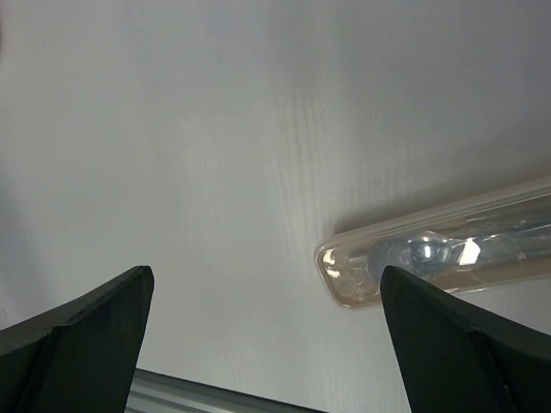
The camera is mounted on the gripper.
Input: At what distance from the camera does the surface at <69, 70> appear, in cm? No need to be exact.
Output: 32 cm
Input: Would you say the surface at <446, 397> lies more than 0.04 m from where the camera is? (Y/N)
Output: Y
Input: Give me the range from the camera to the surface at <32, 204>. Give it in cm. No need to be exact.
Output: 40 cm
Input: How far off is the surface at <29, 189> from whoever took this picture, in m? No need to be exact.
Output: 0.39 m
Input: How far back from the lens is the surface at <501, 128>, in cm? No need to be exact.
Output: 21 cm
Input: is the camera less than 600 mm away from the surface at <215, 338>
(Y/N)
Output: Y
